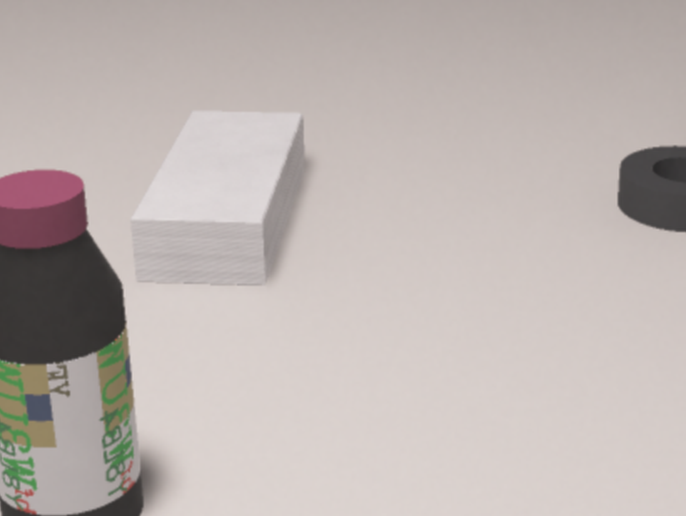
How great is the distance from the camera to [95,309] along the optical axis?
0.45 metres

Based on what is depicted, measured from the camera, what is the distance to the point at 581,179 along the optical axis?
0.74 m

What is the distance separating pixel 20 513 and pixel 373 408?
141mm

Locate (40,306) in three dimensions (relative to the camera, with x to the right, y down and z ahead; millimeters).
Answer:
(-91, 15, 440)

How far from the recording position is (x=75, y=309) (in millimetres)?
443

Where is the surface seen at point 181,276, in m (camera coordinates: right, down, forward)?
(-0.071, 0.008, 0.645)

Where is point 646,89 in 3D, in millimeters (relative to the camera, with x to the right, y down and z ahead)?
(181, -101, 864)

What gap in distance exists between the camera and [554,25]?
981mm

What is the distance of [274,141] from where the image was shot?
71.3 centimetres

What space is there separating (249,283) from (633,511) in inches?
8.69

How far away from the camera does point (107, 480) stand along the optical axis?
18.56 inches

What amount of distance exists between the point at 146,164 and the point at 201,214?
146mm

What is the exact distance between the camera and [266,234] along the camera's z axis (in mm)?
640

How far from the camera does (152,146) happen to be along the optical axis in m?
0.80

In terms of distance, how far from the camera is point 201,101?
85.9cm
